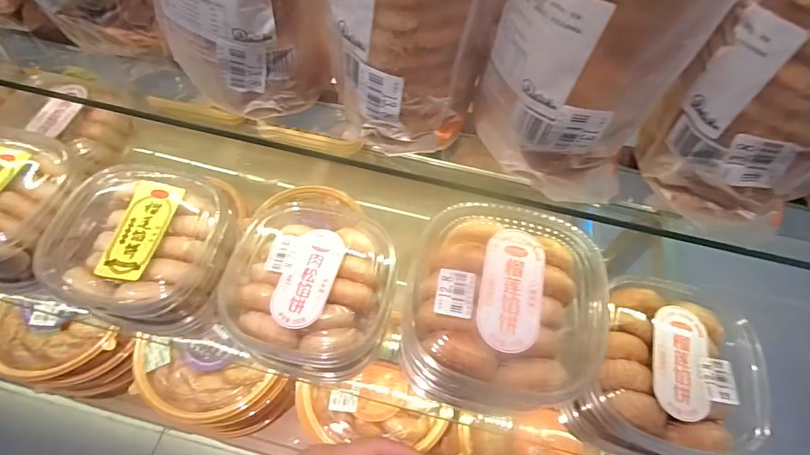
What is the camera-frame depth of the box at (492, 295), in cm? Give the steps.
Edges: (504, 204), (504, 414)
True size across the view ≈ 18.4 cm
Apparent size = 414 - 204 = 210 px
Focal length ≈ 450 px
Distance = focal length · true size / apparent size = 450 · 18.4 / 210 = 39.4 cm
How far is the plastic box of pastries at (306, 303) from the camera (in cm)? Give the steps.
Edges: (306, 202), (306, 380)
True size across the view ≈ 18.5 cm
Apparent size = 380 - 202 = 178 px
Distance = focal length · true size / apparent size = 450 · 18.5 / 178 = 46.8 cm
